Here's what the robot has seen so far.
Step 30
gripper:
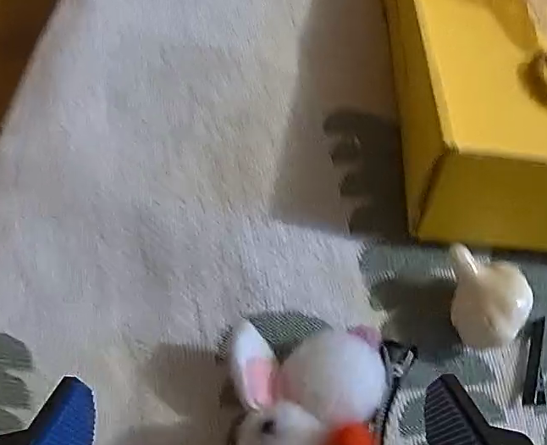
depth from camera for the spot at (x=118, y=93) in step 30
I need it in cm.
25.6 centimeters.
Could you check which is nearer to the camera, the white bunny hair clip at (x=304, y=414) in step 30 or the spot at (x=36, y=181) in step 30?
The white bunny hair clip at (x=304, y=414) in step 30.
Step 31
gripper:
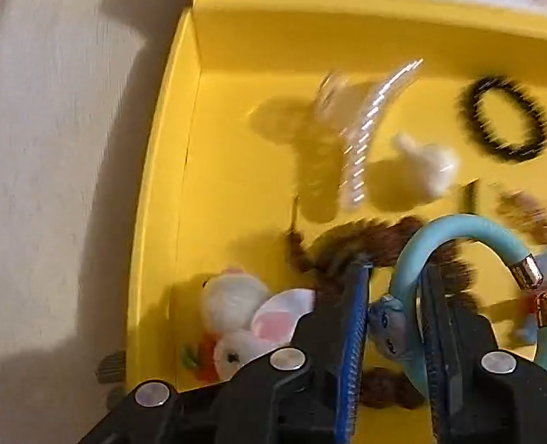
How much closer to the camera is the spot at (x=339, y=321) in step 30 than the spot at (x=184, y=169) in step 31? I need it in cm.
6.1 centimeters.
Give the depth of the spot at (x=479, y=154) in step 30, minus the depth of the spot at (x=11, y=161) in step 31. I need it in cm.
-8.6 centimeters.
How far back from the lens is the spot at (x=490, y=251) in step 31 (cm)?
22.8 centimeters.
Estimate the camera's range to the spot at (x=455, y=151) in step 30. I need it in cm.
16.6 centimeters.
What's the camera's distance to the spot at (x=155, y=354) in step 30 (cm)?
18.8 centimeters.
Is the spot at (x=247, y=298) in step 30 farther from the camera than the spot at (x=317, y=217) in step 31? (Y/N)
N.
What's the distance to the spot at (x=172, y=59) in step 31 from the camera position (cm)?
22.1 centimeters.
